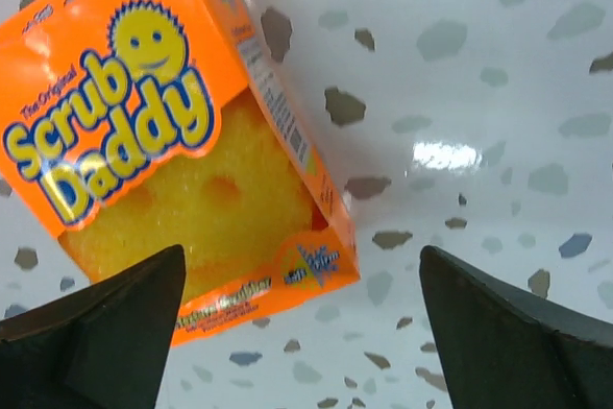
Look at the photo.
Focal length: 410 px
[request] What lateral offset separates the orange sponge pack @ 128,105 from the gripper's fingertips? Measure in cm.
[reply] left 5.8
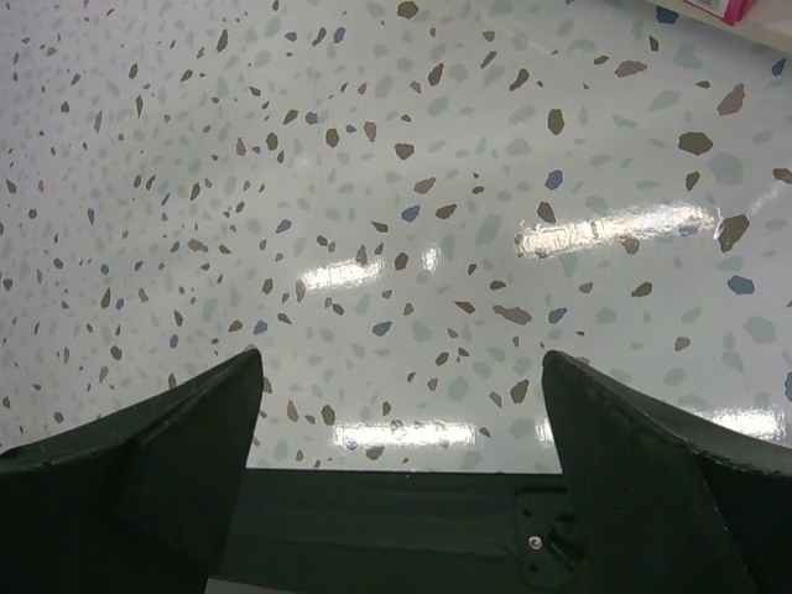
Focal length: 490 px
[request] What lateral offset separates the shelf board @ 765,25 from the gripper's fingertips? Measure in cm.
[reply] right 20.1
